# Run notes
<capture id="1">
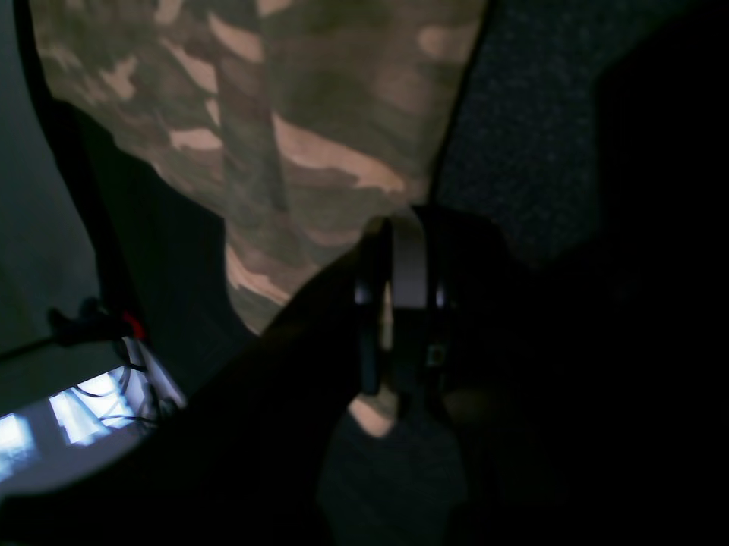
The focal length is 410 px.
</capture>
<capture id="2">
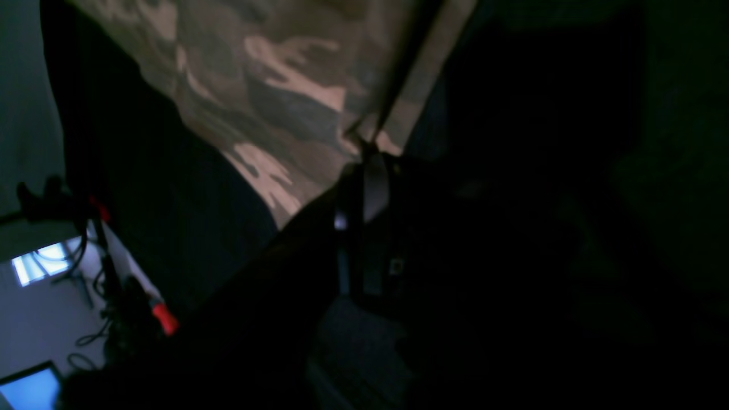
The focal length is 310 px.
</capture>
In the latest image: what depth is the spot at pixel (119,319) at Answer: 49.8 centimetres
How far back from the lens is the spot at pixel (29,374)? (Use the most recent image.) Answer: 63.3 centimetres
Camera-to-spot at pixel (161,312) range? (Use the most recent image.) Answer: 41.4 centimetres
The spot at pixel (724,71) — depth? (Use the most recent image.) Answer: 4.6 centimetres
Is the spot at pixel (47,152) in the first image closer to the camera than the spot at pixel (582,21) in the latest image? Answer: Nope
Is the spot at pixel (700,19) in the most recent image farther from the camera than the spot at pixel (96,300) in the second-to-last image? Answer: Nope
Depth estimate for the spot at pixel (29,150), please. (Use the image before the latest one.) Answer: 59.5 centimetres
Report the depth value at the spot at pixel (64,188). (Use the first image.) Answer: 63.3 centimetres
